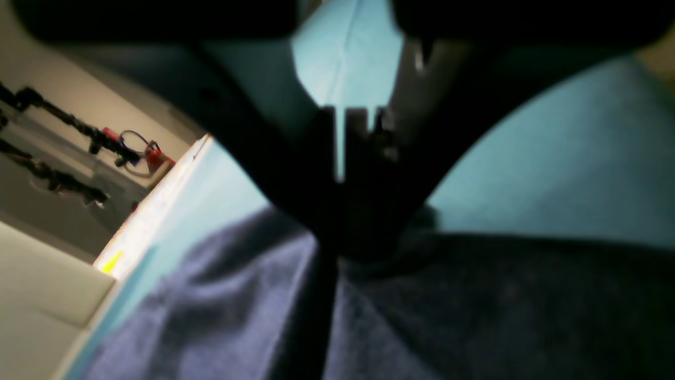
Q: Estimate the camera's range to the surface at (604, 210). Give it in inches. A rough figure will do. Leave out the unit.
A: 4
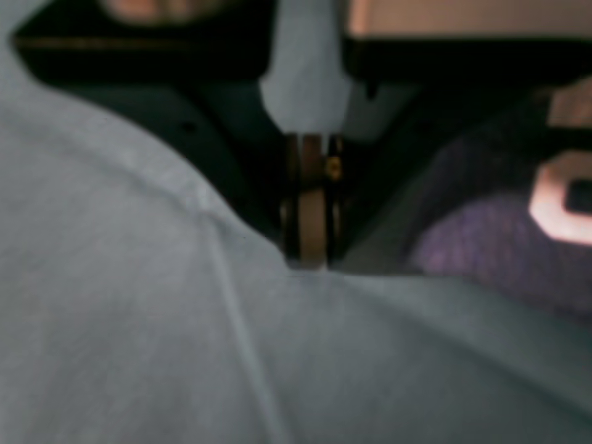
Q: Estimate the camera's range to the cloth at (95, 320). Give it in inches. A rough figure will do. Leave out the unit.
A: 5
